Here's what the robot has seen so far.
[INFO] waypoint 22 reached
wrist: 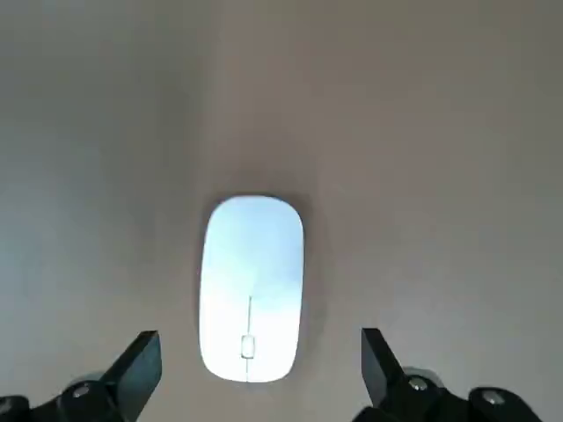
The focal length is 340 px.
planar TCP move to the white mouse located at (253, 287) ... 0.9 cm left, then 0.6 cm up
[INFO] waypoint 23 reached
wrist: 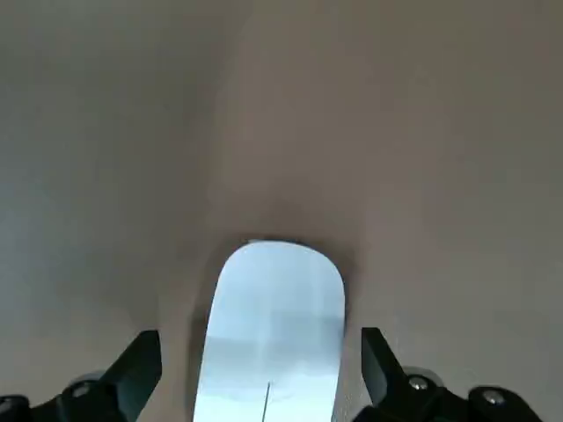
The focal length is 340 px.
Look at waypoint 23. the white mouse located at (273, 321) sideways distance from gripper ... 0.5 cm right
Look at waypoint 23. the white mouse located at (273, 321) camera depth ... 14.2 cm
